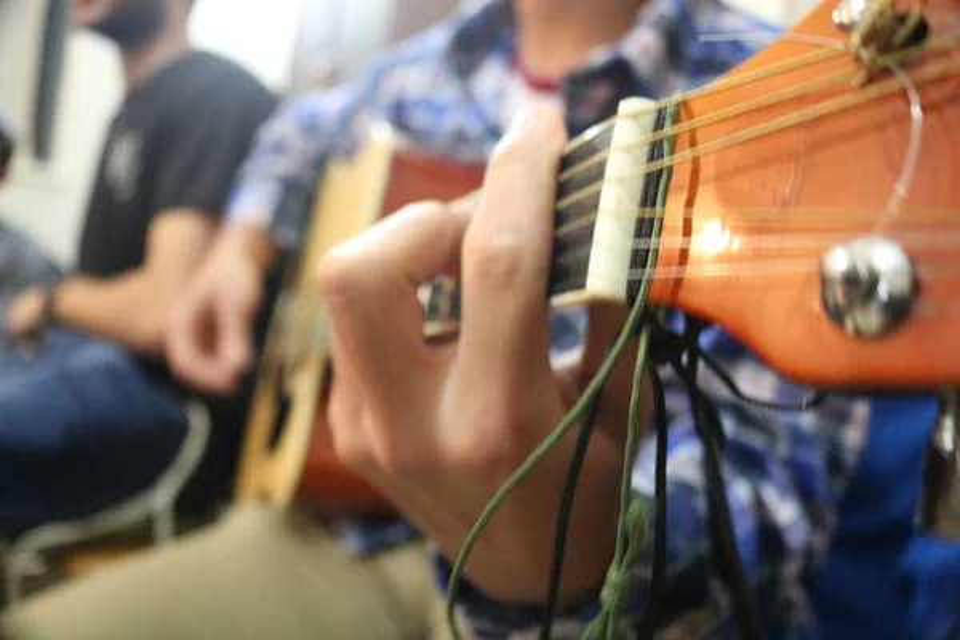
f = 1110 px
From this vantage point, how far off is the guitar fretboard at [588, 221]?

534 millimeters

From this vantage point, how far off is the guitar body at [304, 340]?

1016 millimeters

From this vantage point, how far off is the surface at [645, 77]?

849 millimeters

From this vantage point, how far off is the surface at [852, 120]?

456 millimeters

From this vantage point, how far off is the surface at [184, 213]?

1180 millimeters

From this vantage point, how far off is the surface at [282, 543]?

949 millimeters

